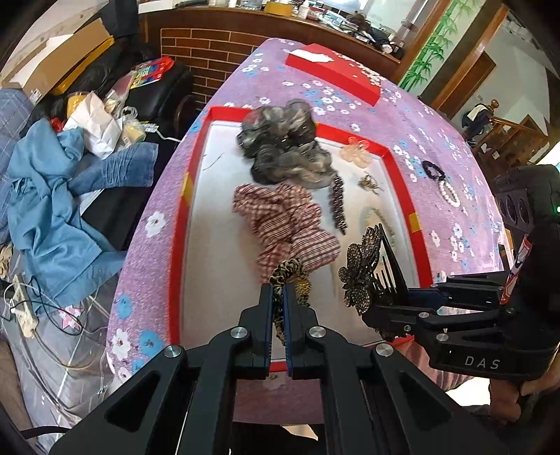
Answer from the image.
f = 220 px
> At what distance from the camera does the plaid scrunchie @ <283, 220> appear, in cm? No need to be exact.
Around 17 cm
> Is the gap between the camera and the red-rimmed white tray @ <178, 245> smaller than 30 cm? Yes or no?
Yes
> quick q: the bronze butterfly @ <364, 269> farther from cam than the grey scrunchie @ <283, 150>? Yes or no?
No
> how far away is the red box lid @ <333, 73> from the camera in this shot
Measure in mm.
Around 378 mm
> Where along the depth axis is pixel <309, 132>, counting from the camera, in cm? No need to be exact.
Around 21 cm
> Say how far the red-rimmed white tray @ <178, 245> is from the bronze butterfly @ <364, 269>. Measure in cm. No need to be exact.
Around 14 cm
